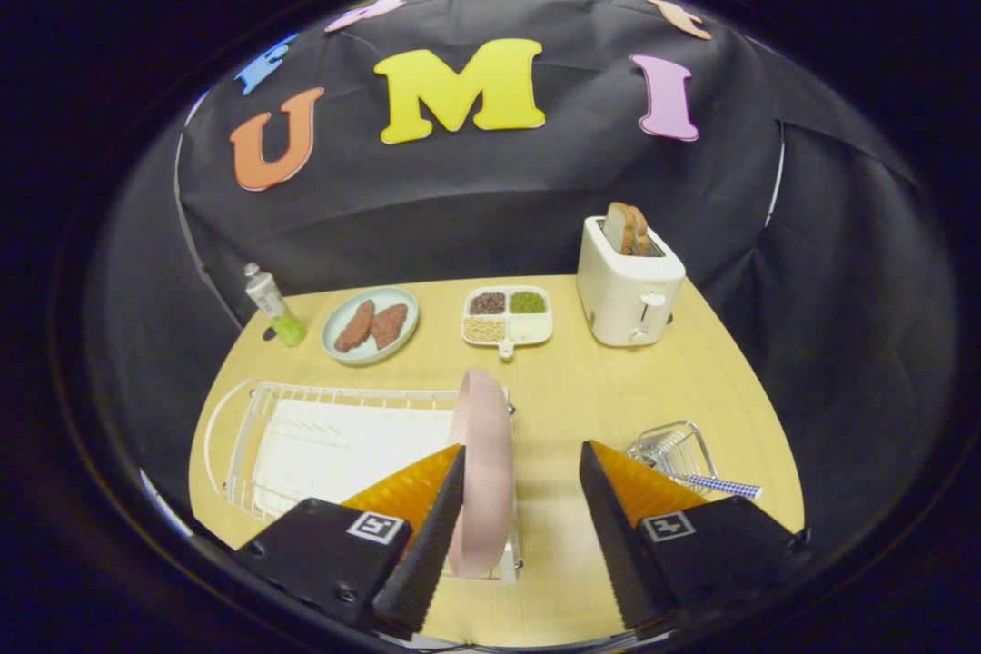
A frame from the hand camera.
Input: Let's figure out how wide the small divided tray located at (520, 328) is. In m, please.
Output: 0.17 m
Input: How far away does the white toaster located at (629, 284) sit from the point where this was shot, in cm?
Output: 39 cm
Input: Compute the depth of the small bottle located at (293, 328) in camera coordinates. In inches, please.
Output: 18 in
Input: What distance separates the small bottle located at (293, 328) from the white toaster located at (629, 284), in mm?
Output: 631 mm
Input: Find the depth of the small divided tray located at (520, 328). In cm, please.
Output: 52 cm
